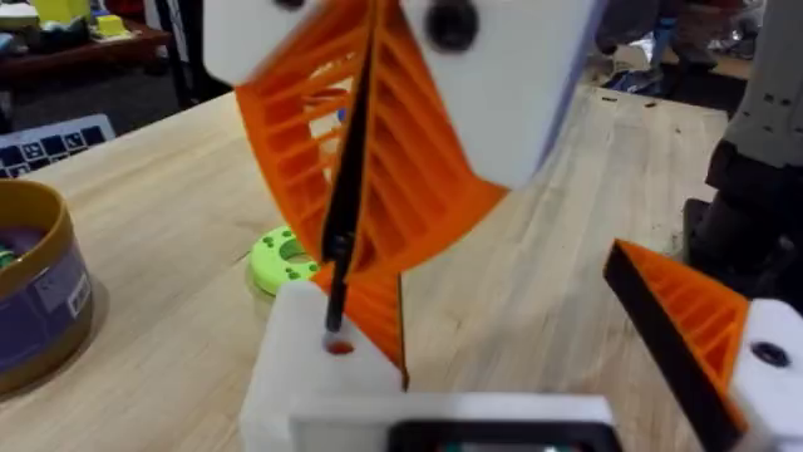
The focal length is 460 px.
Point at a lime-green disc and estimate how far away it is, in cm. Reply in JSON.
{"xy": [282, 256], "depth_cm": 42.1}
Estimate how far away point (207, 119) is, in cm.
68.0
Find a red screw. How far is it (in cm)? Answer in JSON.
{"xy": [335, 344], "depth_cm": 11.1}
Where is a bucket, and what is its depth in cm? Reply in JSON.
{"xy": [30, 301], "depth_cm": 28.4}
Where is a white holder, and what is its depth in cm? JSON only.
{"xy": [308, 376], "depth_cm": 11.2}
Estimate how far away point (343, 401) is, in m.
0.104
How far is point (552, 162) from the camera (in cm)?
62.2
